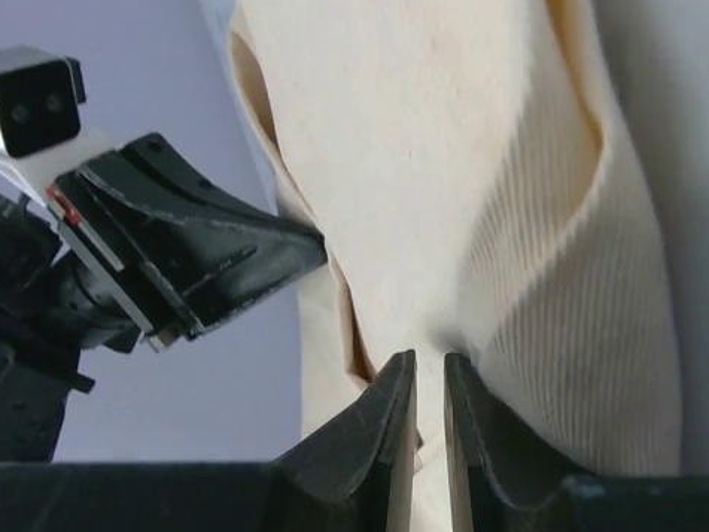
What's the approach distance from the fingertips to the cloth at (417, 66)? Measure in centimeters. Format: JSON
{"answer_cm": 3.2}
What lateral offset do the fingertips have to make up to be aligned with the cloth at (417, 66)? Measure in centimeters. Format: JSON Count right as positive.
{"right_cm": -0.2}
